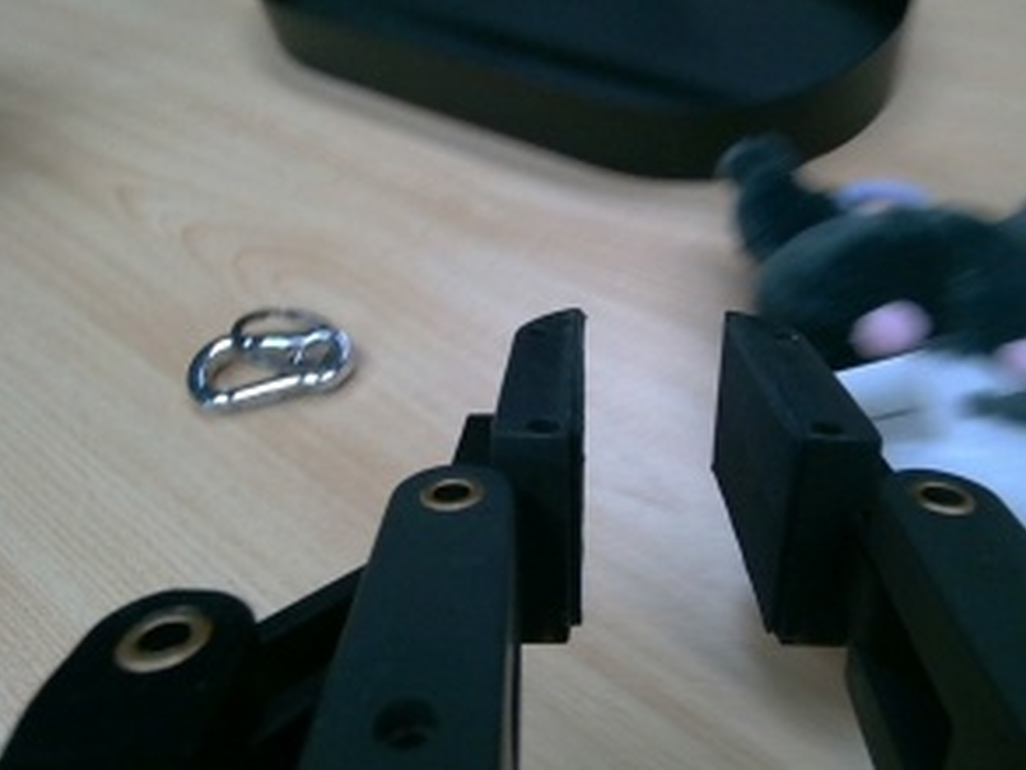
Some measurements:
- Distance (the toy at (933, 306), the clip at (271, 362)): 0.17 m
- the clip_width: 0.05 m
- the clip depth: 0.22 m
